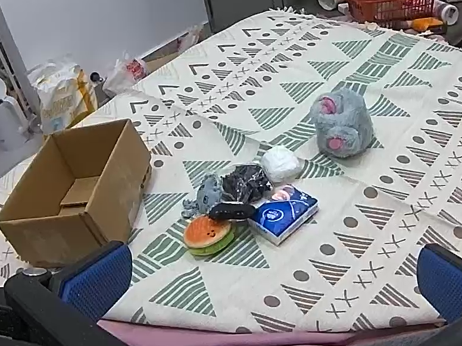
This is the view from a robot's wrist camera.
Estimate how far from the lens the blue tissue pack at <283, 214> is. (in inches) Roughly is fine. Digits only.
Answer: 20
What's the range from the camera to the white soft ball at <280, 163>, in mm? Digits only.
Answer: 573
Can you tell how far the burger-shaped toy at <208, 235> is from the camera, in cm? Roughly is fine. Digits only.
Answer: 49
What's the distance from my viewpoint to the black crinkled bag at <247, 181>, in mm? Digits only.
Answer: 561
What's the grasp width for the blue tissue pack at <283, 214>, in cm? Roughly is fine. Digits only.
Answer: 5
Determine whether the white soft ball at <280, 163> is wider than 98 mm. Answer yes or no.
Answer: No
